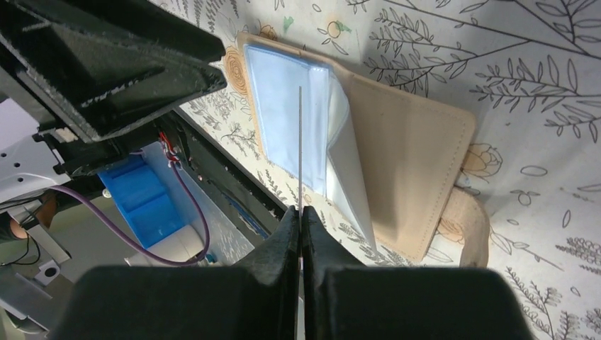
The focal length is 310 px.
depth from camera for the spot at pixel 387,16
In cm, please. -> 12.9 cm
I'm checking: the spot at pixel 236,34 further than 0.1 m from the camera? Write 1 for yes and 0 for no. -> 1
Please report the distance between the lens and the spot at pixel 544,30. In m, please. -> 0.094 m
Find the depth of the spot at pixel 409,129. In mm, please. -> 147 mm
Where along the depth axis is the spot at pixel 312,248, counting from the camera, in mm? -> 91 mm
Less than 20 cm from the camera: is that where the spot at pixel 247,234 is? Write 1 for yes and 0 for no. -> 0
